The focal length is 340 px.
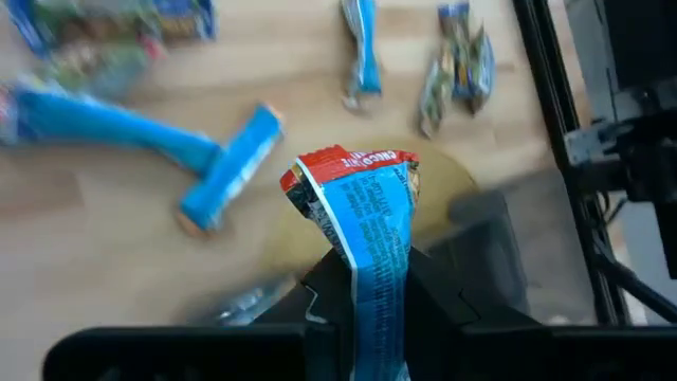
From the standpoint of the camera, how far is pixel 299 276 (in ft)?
0.99

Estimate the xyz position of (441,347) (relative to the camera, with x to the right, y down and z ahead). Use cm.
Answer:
(1.9, 2.9, 6.4)

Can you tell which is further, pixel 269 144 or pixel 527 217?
pixel 527 217

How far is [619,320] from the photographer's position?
0.60 metres

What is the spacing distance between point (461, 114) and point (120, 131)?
400 millimetres

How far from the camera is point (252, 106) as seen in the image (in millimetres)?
316

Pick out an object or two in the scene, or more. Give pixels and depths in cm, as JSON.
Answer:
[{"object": "blue bar", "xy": [365, 229], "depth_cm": 7.9}]

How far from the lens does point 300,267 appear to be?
12.64 inches

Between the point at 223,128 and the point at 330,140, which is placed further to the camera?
the point at 330,140

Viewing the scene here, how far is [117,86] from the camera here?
25.2cm

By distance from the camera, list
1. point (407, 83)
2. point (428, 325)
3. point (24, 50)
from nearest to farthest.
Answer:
point (428, 325) < point (24, 50) < point (407, 83)

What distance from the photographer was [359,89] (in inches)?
14.25

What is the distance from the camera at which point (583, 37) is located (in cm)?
263.6

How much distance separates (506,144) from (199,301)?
46.3 cm

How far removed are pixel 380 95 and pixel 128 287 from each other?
0.965ft

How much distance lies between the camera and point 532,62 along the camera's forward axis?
574mm

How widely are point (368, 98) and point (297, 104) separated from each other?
0.08 meters

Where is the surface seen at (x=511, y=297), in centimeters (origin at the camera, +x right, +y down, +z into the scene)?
(18.7, 11.5, 37.4)
